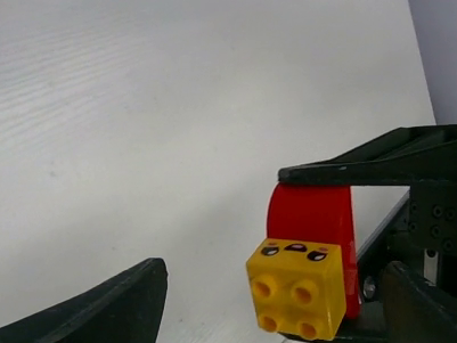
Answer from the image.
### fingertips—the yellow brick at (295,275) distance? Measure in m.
0.011m.

